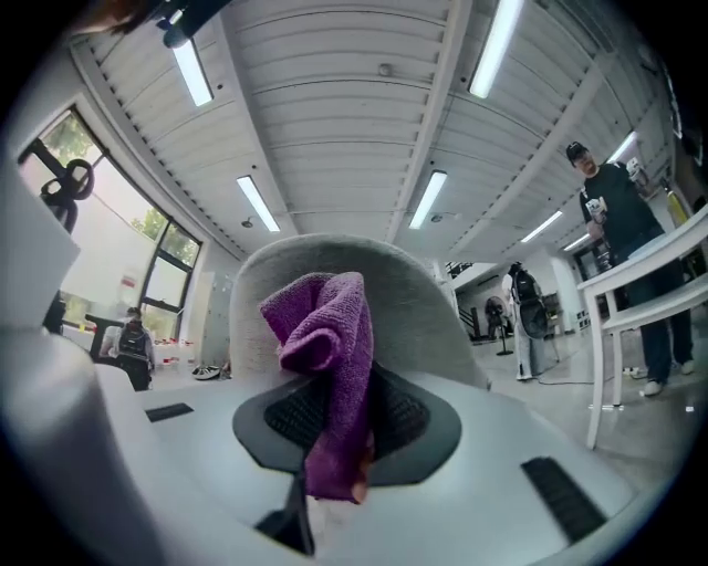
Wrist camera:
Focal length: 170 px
In this photo, does pixel (240, 185) lie less than 4.3 m from the point the shot was taken from?
A: Yes
B: No

A

I want the one farther from the camera, pixel (472, 163) or pixel (198, 250).
A: pixel (472, 163)
B: pixel (198, 250)

B

Which is the more distant of pixel (342, 208) and pixel (252, 192)?
A: pixel (342, 208)
B: pixel (252, 192)

A

What's the distance to pixel (290, 144) from the camera position?
A: 1.7 m
B: 7.3 m
C: 0.8 m
D: 3.5 m

A

Does pixel (285, 159) sit beyond the 3 m mark from the camera?
A: No
B: Yes

A

For the log: distance between pixel (198, 250) and pixel (240, 185)?
A: 10.7 m
B: 2.2 m
C: 4.9 m

B

